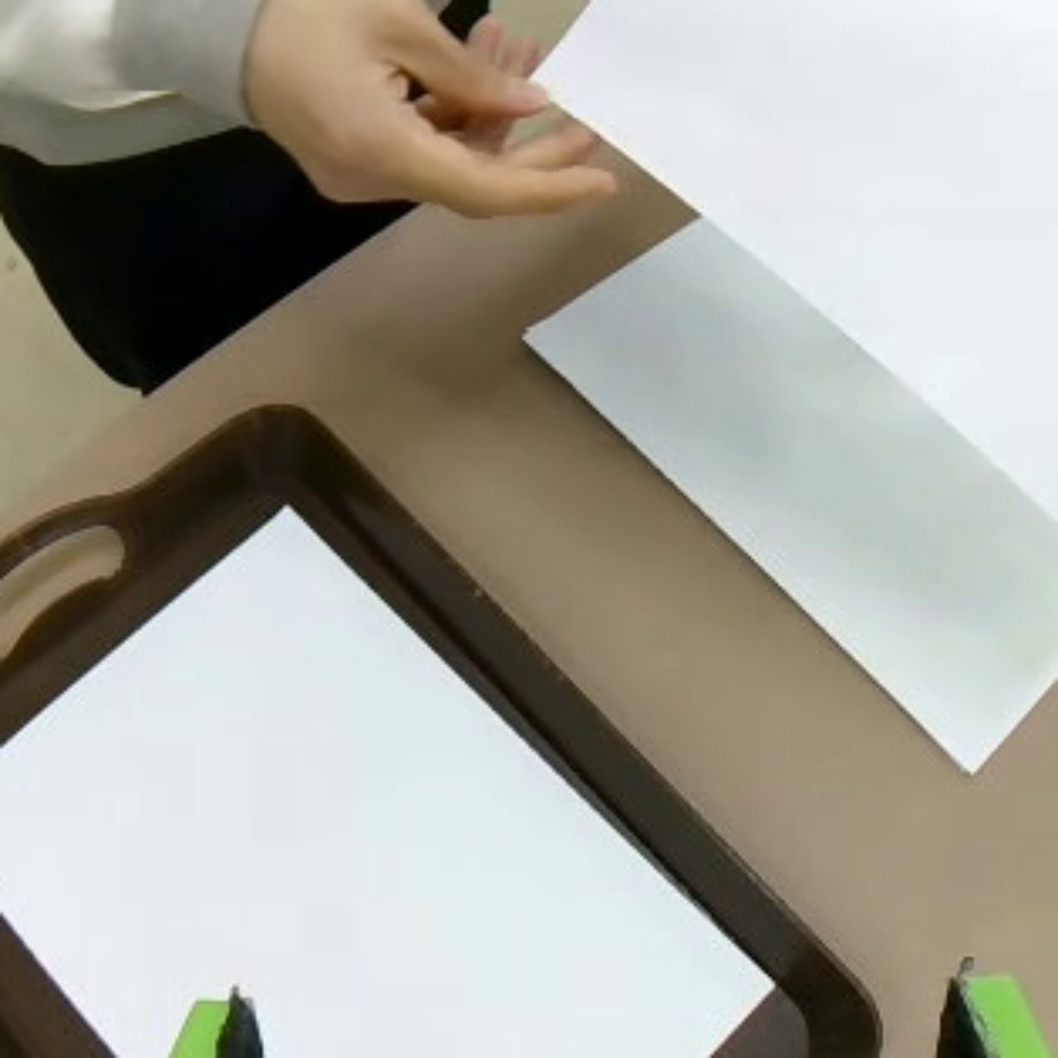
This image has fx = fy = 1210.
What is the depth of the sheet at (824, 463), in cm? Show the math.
Real span ≈ 29.5 cm
Edge pixels: (627, 270), (1051, 684)
Span in pixels = sqrt((1051 - 627)^2 + (684 - 270)^2) = 593 px
Depth = focal length * real span / span in pixels = 1210 * 29.5 / 593 = 60.2 cm
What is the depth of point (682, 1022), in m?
0.468
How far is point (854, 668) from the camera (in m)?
0.535
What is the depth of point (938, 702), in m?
0.532
